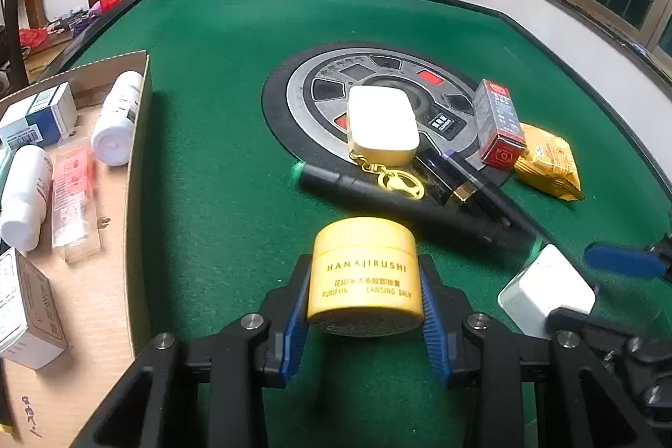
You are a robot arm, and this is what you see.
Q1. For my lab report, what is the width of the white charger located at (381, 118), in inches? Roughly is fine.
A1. 2 inches

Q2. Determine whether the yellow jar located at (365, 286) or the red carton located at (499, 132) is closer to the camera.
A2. The yellow jar

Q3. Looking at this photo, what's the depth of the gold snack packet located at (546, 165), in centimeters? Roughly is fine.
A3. 20 centimeters

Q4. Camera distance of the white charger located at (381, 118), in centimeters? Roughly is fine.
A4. 20 centimeters

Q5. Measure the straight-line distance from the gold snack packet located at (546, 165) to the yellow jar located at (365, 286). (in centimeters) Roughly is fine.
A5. 18 centimeters

